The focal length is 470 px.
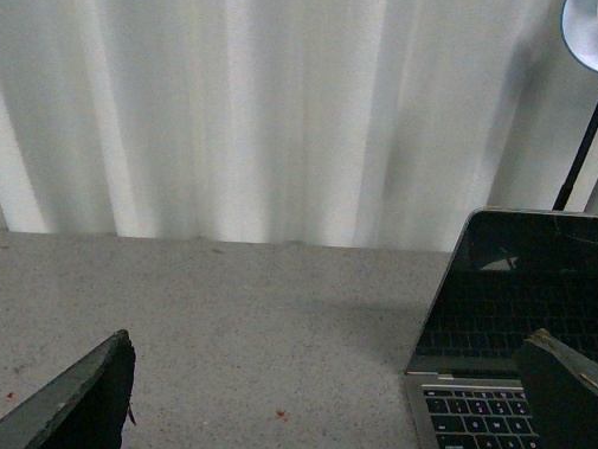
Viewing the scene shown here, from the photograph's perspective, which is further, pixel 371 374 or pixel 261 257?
pixel 261 257

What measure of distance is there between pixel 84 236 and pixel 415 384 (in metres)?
0.47

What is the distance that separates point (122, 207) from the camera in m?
0.63

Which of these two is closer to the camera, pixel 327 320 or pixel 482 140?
pixel 327 320

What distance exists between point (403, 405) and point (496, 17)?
0.42 metres

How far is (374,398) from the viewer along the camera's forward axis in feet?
1.41

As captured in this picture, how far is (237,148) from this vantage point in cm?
57.6

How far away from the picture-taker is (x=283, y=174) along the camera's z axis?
24.54 inches

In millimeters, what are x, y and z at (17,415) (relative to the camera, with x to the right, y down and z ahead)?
(-43, 29, 69)

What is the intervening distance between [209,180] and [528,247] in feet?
1.31

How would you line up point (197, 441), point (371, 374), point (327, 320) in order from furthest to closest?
point (327, 320) > point (371, 374) > point (197, 441)

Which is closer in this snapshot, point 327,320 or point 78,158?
point 327,320

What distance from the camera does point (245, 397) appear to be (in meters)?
0.42

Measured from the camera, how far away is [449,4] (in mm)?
528

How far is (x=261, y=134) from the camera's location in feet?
1.91

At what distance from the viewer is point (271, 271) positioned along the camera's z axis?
0.60 meters

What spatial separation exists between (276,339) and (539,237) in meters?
0.27

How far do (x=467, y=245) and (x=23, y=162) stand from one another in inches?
21.32

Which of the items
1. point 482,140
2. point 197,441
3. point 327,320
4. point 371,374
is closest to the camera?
point 197,441

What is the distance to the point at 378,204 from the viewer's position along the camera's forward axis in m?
0.64

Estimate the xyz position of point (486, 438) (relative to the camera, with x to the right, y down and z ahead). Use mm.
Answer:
(157, 180, 390)

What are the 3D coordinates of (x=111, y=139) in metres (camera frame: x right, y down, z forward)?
(-0.230, -0.104, 0.577)

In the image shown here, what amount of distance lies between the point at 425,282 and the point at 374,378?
0.617ft
